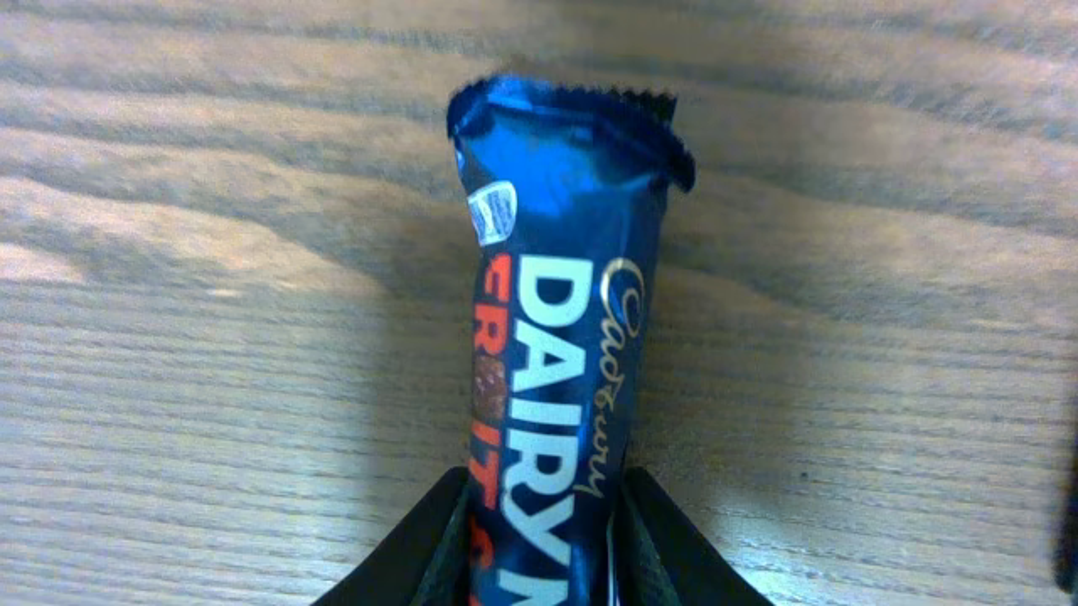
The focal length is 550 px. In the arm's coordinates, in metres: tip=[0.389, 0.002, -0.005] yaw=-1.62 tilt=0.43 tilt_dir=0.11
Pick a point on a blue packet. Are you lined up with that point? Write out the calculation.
Blue packet: at (575, 157)
Spot straight below the gripper: (537, 497)
Error right in the image ≈ 0.006 m
Error up in the image ≈ 0.053 m
Image right, in the arm's axes = (cos(yaw), sin(yaw)) = (cos(-1.62), sin(-1.62)) = (-0.049, -0.999)
Image up, in the arm's axes = (-sin(yaw), cos(yaw)) = (0.999, -0.049)
Move = error right × image right + error up × image up = 0.006 × (-0.049, -0.999) + 0.053 × (0.999, -0.049) = (0.053, -0.009) m
New position = tip + move = (0.389, 0.002) + (0.053, -0.009) = (0.442, -0.007) m
Length of the move = √(0.053² + (-0.009)²) = 0.054 m
Lined up (within 0.02 m)? 0.054 ≥ 0.02, so no
